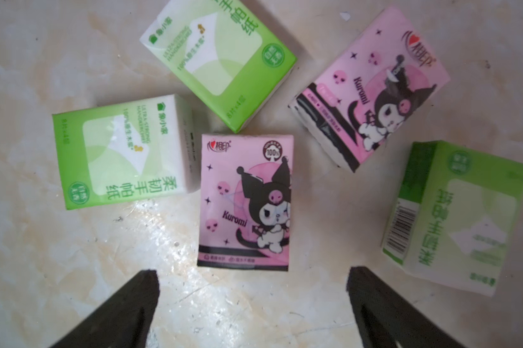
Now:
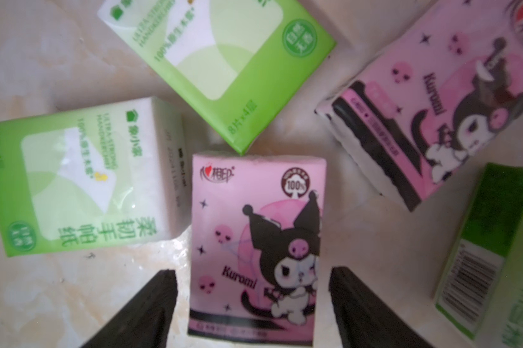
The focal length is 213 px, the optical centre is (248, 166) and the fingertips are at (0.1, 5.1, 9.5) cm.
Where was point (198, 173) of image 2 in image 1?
[205, 146]
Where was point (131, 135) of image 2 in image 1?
[160, 119]
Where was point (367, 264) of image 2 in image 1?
[331, 221]
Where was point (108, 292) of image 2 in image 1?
[133, 248]
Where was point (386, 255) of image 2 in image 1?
[345, 213]
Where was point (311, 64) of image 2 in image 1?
[281, 72]
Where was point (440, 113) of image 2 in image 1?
[365, 103]
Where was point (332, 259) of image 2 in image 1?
[305, 217]
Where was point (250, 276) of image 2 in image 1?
[242, 217]
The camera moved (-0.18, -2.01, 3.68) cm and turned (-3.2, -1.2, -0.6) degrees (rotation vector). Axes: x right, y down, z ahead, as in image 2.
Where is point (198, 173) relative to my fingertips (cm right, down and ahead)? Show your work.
In image 1: (205, 146)
Lens distortion: small
Without the rotation = (205, 146) rotated by (3.2, 1.2, 0.6) degrees = (210, 134)
Parallax in y = 134 − 173 = -39 px
Pixels from centre = 134 − 166 = -32 px
Depth = (focal length × move down − pixels from centre × move ahead) ÷ parallax = (213 × (-2.01) − (-32) × 3.68) ÷ (-39) = (-428.13 − (-117.76)) ÷ (-39) = -310.37 ÷ (-39) = 8.0 cm
Right of the camera = (x − centre x) × depth ÷ focal length = (198 − 248) × 8.0 ÷ 213 = -1.9 cm
Down from the camera = (y − centre y) × depth ÷ focal length = (173 − 166) × 8.0 ÷ 213 = 0.3 cm
From the fingertips = (right, down, depth) − fingertips = (-1.9, 0.3, 8.0) − (0.1, 5.1, 9.5) = (-2.0, -4.8, -1.5) cm
Would the fingertips close on that exact spot? no
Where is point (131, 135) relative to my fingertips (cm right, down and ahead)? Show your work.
In image 1: (160, 119)
Lens distortion: small
Without the rotation = (160, 119) rotated by (3.2, 1.2, 0.6) degrees = (165, 106)
Parallax in x = 165 − 131 = 34 px
Pixels from centre = 165 − 248 = -83 px
Depth = (focal length × move right − pixels from centre × move ahead) ÷ parallax = (213 × (-0.18) − (-83) × 3.68) ÷ 34 = (-38.34 − (-305.44)) ÷ 34 = 267.1 ÷ 34 = 7.9 cm
Right of the camera = (x − centre x) × depth ÷ focal length = (131 − 248) × 7.9 ÷ 213 = -4.3 cm
Down from the camera = (y − centre y) × depth ÷ focal length = (135 − 166) × 7.9 ÷ 213 = -1.1 cm
From the fingertips = (right, down, depth) − fingertips = (-4.3, -1.1, 7.9) − (0.1, 5.1, 9.5) = (-4.4, -6.2, -1.6) cm
Would the fingertips close on that exact spot? no
